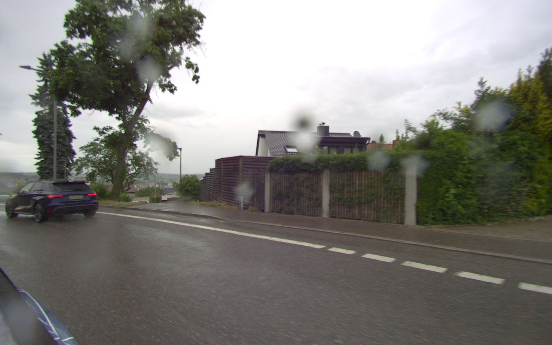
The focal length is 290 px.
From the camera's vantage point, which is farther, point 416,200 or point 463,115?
point 463,115

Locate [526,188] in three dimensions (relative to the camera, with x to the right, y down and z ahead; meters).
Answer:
(7.19, 0.48, 8.11)

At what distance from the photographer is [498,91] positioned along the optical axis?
29.6ft

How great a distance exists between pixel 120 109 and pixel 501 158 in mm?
17540

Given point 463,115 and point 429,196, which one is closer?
point 429,196

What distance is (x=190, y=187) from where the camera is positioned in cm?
1534

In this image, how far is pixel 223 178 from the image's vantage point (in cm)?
1322

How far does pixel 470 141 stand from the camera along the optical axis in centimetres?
760

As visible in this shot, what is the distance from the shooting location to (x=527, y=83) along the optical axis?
28.6ft

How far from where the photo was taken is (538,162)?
8.15 m

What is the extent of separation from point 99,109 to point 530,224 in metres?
19.6

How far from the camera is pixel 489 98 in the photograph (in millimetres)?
9292

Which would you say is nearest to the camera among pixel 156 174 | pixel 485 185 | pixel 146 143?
pixel 485 185

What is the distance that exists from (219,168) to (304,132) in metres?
16.3

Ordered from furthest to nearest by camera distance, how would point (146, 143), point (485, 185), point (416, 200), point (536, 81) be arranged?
point (146, 143), point (536, 81), point (485, 185), point (416, 200)

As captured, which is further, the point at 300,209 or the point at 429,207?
the point at 300,209

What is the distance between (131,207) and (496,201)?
44.3 feet

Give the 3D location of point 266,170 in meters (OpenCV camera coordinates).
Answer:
(-0.19, -0.04, 10.57)

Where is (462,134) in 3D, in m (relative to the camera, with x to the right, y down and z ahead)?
(5.16, -0.96, 7.76)

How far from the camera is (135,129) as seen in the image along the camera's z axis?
1812cm

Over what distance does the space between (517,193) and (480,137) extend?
6.25ft

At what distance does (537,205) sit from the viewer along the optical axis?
837 cm

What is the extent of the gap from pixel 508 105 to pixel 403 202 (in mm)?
4344
